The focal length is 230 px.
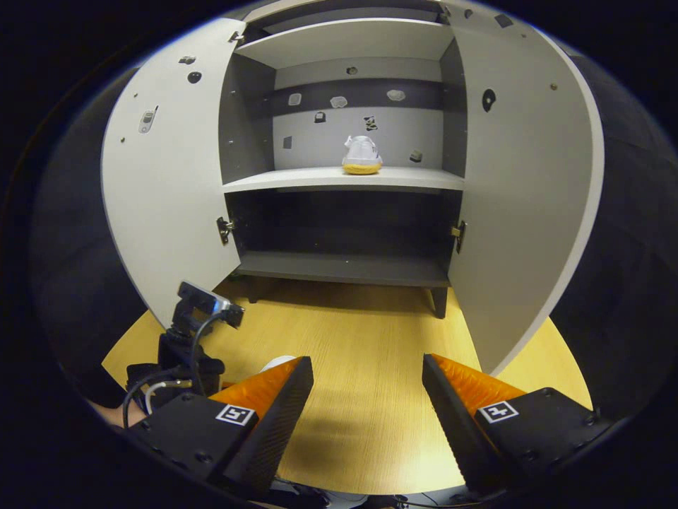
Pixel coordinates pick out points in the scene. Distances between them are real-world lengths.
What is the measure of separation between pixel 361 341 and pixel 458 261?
25.8cm

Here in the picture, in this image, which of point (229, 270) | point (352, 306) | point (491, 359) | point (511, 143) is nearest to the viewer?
point (511, 143)

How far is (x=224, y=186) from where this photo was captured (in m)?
0.416

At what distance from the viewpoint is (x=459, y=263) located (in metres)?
0.334

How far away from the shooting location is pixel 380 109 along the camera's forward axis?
48.0 cm

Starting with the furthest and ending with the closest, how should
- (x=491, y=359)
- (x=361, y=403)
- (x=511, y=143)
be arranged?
1. (x=361, y=403)
2. (x=491, y=359)
3. (x=511, y=143)

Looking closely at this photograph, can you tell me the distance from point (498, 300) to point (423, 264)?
0.258 meters

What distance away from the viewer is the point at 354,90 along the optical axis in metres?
0.463

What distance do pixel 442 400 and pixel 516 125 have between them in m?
0.263

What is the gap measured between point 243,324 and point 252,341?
6.5 centimetres

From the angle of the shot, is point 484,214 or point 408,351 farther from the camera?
point 408,351

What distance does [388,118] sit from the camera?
0.491 meters

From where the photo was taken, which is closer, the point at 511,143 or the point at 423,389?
the point at 511,143

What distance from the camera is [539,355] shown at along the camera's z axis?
0.295 m

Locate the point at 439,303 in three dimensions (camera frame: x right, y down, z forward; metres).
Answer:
(0.219, 0.122, 0.448)

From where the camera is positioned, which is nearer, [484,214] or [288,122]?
[484,214]

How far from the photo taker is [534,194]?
5.18 inches

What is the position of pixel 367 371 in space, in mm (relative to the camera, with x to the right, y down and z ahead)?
(45, 237, 351)

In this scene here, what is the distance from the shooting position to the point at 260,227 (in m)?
0.595

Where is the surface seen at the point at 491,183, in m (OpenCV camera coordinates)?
(0.179, -0.100, 0.213)

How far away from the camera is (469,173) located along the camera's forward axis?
276mm

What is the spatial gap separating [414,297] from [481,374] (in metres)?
0.461

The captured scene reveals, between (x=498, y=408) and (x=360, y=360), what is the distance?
36.1 centimetres
